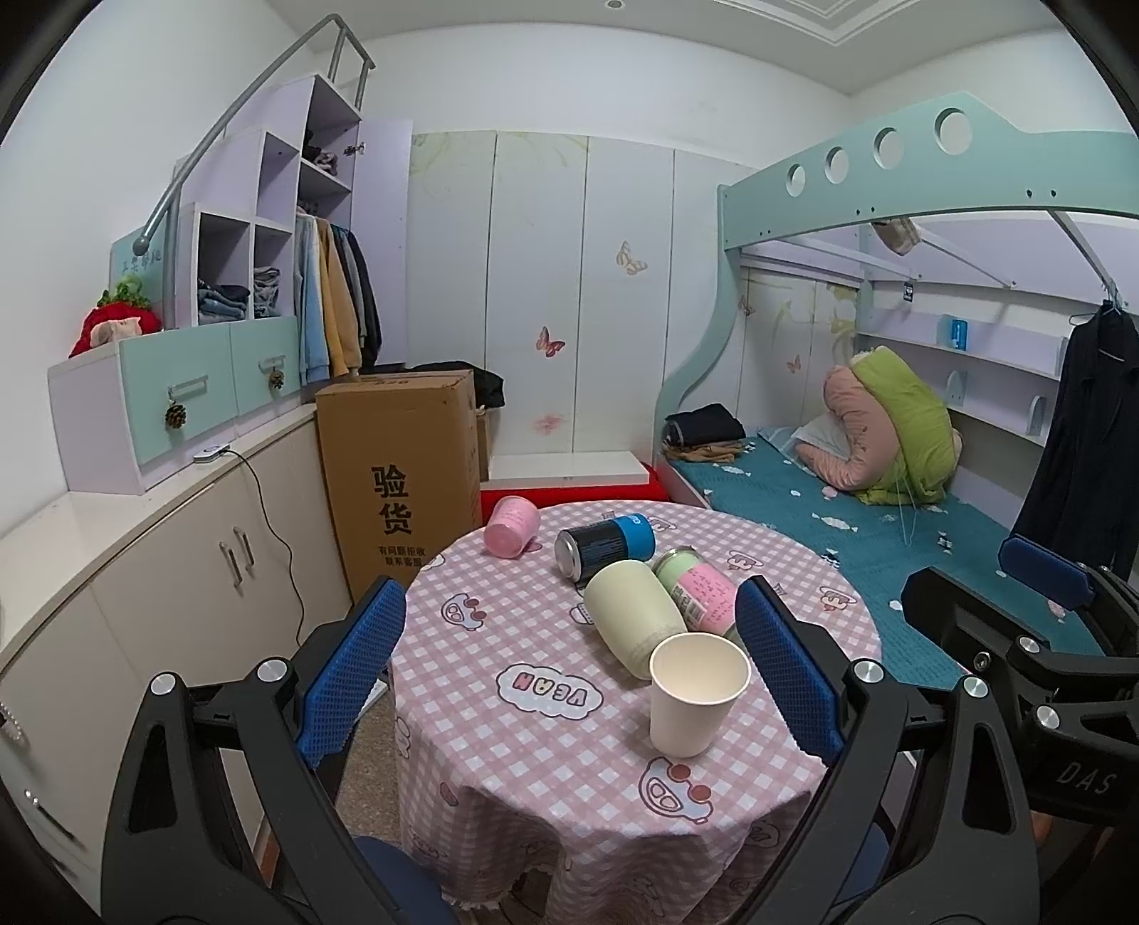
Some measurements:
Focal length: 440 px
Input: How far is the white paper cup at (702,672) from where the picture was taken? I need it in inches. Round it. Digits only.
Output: 12
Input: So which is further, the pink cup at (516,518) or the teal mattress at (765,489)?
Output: teal mattress
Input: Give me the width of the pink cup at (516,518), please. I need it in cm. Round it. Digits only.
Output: 7
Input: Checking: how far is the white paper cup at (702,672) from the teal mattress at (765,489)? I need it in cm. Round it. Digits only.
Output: 136
